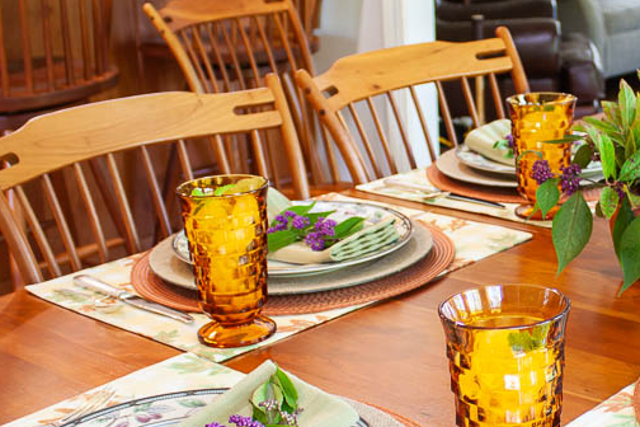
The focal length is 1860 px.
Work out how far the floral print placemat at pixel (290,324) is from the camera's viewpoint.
1.59 m
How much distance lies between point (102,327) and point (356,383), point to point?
0.27 m
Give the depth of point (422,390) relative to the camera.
1.44 m
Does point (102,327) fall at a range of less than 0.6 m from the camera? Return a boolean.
false
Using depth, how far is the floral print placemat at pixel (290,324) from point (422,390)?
0.20 m
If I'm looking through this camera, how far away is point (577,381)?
1.46 m
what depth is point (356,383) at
1.46 m
